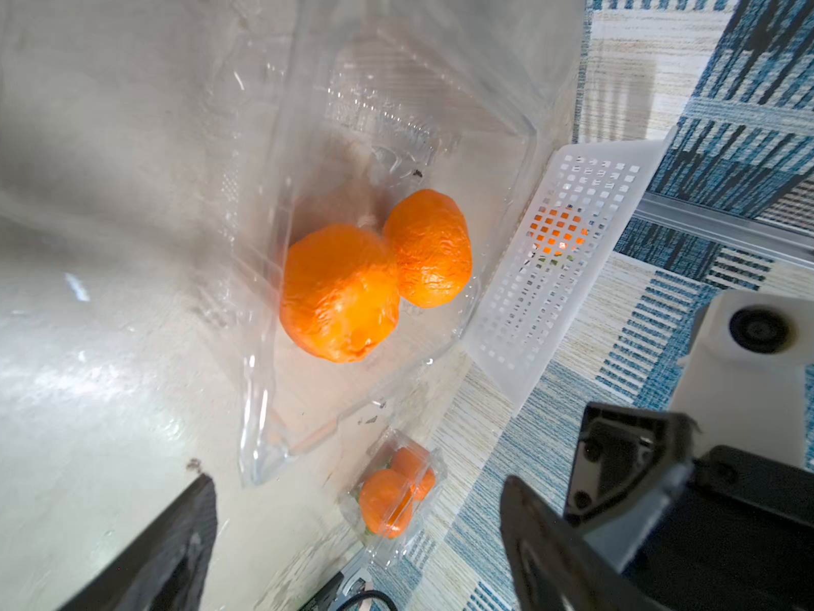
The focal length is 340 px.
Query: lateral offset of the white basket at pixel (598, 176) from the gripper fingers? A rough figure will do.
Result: right 0.27 meters
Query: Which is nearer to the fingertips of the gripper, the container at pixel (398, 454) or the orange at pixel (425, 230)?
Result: the orange
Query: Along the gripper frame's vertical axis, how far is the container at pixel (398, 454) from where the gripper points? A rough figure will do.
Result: down 0.28 meters
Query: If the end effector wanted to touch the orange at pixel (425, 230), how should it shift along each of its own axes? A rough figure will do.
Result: right 0.03 meters; up 0.04 meters; forward 0.09 meters
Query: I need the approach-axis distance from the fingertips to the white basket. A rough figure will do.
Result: 0.34 meters
